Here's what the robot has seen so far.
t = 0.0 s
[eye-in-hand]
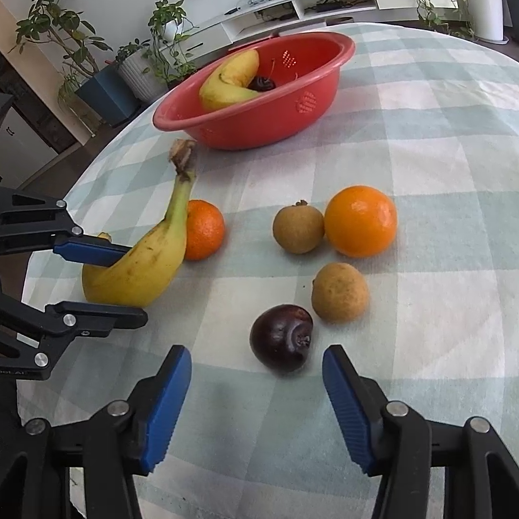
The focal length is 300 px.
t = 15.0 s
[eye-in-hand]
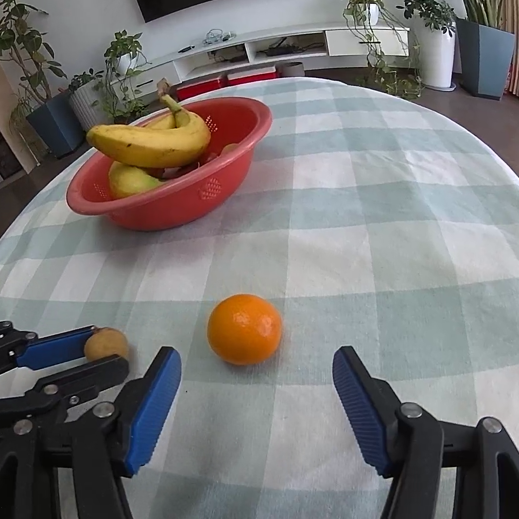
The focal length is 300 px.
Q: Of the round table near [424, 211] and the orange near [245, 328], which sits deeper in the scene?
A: the round table
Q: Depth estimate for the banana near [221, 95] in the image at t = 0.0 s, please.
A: around 0.187 metres
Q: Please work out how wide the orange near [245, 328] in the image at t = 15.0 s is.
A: around 0.037 metres
